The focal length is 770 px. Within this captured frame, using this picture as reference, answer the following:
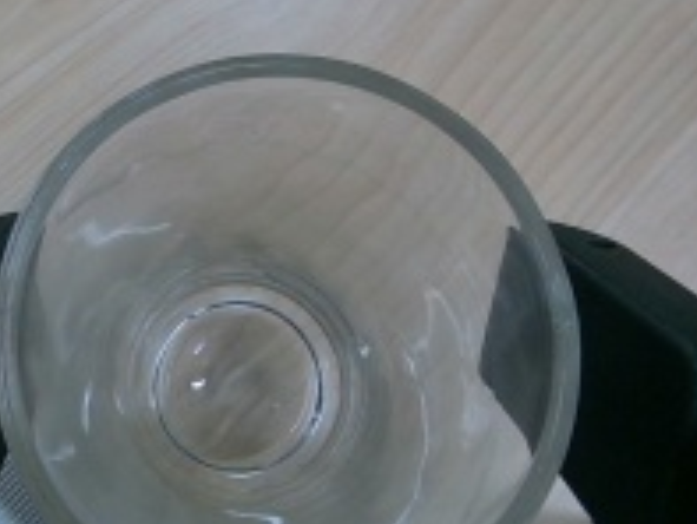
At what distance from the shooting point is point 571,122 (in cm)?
24.6

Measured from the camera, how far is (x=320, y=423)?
0.602 ft

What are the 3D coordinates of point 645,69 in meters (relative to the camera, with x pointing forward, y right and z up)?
(0.254, 0.088, 0.059)

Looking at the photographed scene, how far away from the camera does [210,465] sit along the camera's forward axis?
7.17 inches

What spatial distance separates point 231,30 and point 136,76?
0.109 feet

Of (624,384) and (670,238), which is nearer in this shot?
(624,384)

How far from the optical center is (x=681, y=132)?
0.823 feet

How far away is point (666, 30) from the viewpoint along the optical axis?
0.258 metres

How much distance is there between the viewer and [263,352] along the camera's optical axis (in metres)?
0.187

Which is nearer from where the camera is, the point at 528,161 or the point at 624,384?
the point at 624,384

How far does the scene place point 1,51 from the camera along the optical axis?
22.3 centimetres

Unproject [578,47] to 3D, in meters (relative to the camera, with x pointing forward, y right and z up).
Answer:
(0.252, 0.069, 0.066)

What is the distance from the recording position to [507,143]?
24.1 cm

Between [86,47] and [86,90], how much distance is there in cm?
1.5

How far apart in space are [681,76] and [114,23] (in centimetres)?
17.5

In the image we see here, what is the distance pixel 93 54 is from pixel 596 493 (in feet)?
0.633

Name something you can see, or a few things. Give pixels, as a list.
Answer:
- clear glass (284,345)
